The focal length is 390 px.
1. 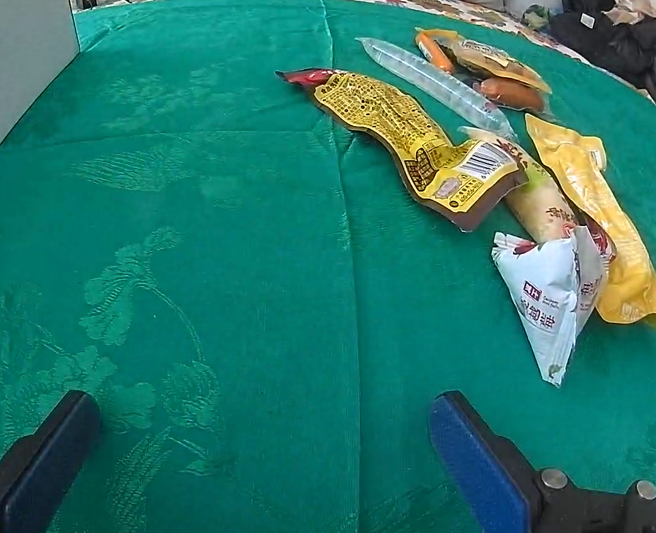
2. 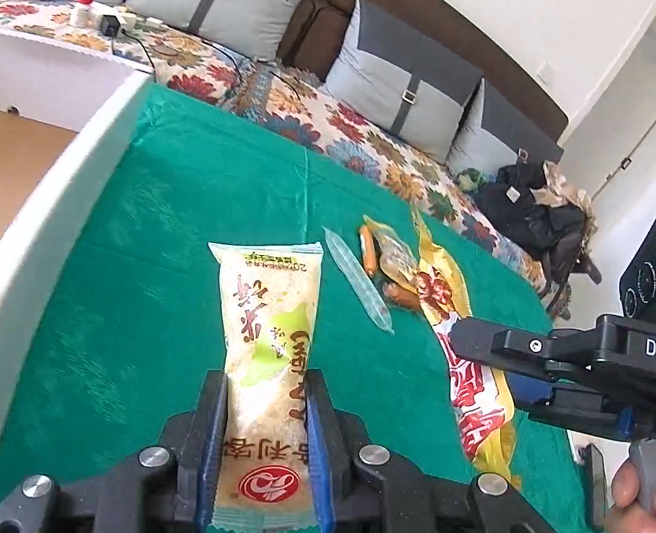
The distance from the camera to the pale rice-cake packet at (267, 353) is 117mm.
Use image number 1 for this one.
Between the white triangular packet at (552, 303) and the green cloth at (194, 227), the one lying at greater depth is the green cloth.
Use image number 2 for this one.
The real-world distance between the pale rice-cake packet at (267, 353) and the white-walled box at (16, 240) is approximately 148mm.
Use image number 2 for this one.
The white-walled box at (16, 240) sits 152mm from the camera.
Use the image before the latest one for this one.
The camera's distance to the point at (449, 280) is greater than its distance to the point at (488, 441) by 67mm.
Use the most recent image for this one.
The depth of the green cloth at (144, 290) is 298mm.
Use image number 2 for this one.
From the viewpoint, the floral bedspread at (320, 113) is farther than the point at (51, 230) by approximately 890mm.
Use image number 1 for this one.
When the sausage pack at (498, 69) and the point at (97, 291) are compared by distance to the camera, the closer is the point at (97, 291).
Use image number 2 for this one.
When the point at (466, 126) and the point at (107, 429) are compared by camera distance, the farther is the point at (466, 126).
